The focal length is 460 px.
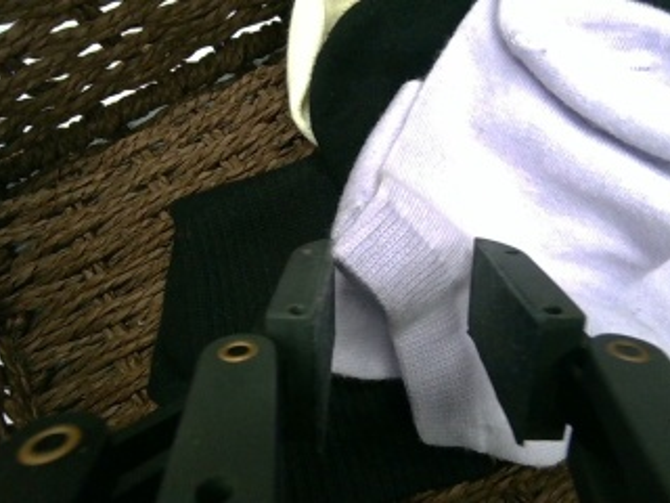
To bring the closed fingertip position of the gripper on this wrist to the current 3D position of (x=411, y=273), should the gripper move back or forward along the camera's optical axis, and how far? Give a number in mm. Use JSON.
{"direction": "back", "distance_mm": 20}

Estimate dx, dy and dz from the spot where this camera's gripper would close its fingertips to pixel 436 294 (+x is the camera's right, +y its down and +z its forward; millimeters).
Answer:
(6, 1, -19)

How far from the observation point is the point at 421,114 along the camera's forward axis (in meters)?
0.120

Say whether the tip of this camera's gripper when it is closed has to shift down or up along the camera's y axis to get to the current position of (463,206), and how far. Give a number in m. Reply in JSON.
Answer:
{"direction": "up", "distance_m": 0.019}

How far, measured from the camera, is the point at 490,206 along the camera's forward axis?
0.121 meters

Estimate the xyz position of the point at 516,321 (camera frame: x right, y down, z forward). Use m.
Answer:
(0.031, 0.012, 0.076)

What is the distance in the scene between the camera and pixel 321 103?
13.7 cm

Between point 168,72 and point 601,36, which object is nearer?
point 601,36

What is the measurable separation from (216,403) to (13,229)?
142 millimetres

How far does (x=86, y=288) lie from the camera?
0.154 m

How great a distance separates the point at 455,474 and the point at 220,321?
0.080 m

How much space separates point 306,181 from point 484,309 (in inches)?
2.78

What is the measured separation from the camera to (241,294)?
5.31 inches

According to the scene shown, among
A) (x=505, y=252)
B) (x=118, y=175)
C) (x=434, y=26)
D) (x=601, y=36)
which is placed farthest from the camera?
(x=118, y=175)

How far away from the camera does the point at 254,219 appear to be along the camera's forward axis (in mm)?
139

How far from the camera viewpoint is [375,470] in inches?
4.40

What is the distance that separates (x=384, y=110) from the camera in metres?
0.135

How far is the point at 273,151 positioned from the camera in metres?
0.158

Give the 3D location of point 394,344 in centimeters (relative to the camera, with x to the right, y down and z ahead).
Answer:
(1.3, 2.0, 9.6)

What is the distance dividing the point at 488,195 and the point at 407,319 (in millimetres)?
48

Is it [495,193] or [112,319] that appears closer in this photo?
[495,193]

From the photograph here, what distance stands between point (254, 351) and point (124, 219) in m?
0.109

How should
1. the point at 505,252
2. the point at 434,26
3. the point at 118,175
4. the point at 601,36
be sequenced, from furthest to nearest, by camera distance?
1. the point at 118,175
2. the point at 434,26
3. the point at 601,36
4. the point at 505,252

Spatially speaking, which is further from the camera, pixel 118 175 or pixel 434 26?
pixel 118 175

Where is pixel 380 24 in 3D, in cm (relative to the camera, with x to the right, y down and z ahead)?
(1.4, -6.9, 13.8)

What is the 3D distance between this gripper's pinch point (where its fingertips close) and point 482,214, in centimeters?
2.9

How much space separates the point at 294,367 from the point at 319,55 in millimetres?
102
